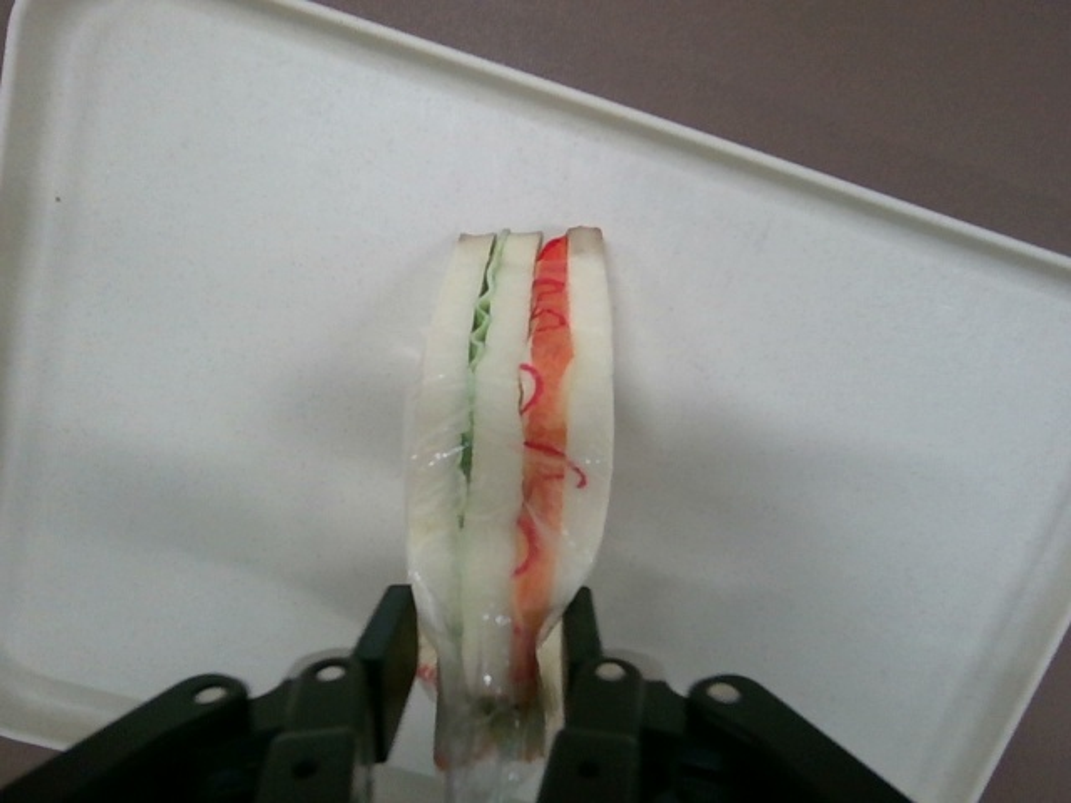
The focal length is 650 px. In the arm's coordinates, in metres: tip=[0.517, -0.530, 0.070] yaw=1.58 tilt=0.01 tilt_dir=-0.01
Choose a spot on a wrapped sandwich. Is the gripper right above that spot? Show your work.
Wrapped sandwich: at (511, 536)
Spot straight below the gripper: (491, 617)
Offset right in the image ≈ 0.006 m
Offset up in the image ≈ 0.027 m
Image right, in the arm's axes = (cos(yaw), sin(yaw)) = (cos(1.58), sin(1.58)) = (-0.009, 1.000)
Image up, in the arm's axes = (-sin(yaw), cos(yaw)) = (-1.000, -0.009)
Move = offset right × image right + offset up × image up = 0.006 × (-0.009, 1.000) + 0.027 × (-1.000, -0.009) = (-0.027, 0.006) m
New position = tip + move = (0.517, -0.530) + (-0.027, 0.006) = (0.490, -0.524) m
Length of the move = √((-0.027)² + 0.006²) = 0.028 m
Lined up (within 0.02 m)? 0.028 ≥ 0.02, so no
